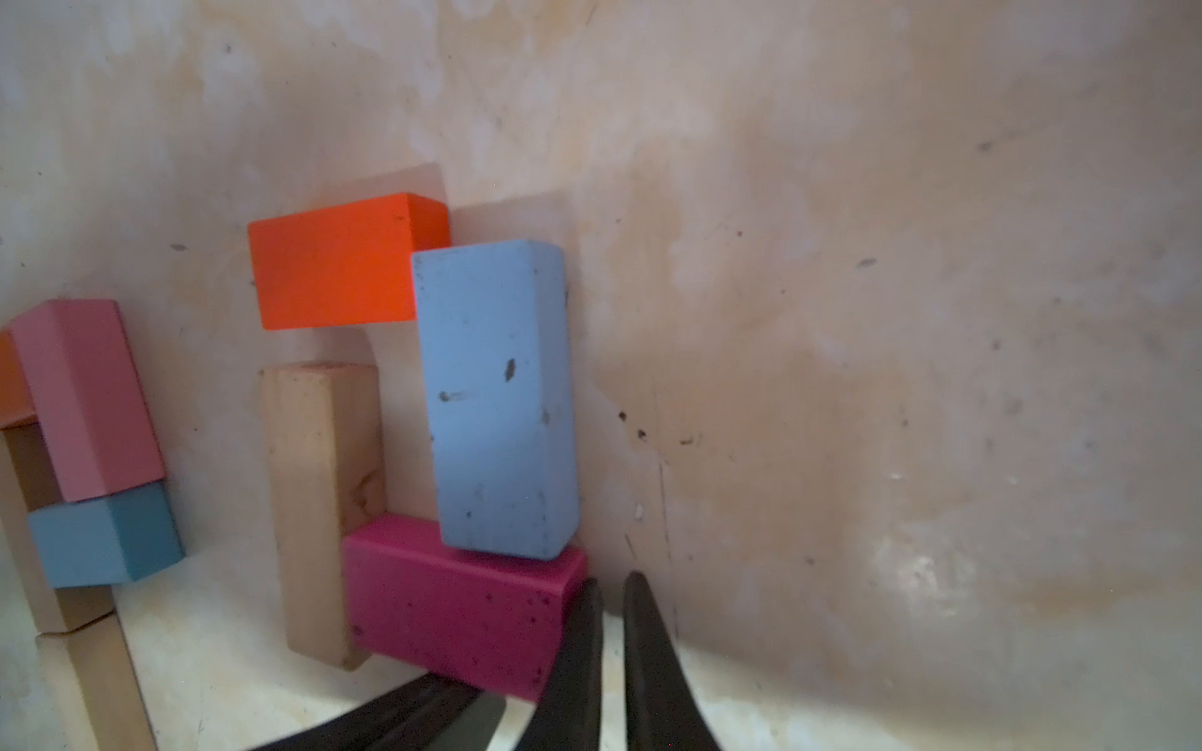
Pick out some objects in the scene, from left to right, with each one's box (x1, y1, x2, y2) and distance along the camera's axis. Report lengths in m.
1. orange wooden block: [249, 193, 450, 330]; 0.096 m
2. natural wood block: [260, 363, 385, 669]; 0.103 m
3. pink wooden block: [342, 514, 587, 701]; 0.093 m
4. light blue wooden block: [412, 240, 580, 559]; 0.084 m

